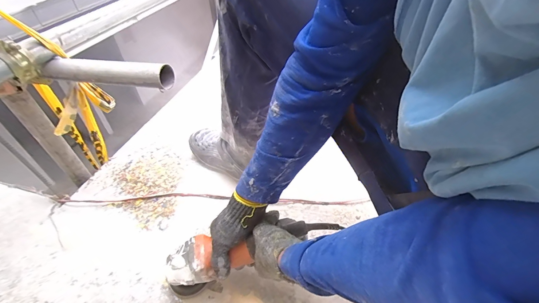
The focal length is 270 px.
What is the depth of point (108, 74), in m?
0.53
